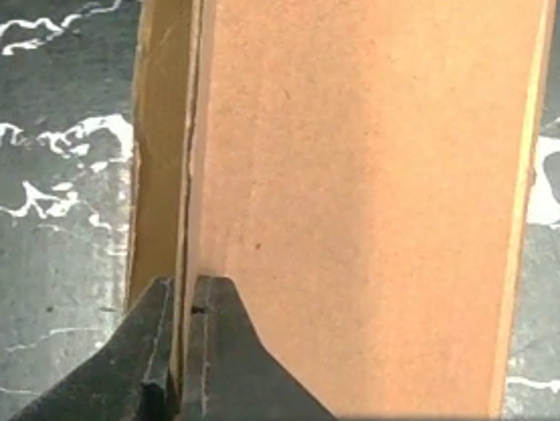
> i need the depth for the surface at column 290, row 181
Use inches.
5.8 inches
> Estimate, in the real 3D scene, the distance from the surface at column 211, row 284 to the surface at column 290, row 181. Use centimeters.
2.3 centimeters
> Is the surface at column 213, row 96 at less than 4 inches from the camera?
nope
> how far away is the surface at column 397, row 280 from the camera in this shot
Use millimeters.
157 millimeters
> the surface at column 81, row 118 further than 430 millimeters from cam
nope
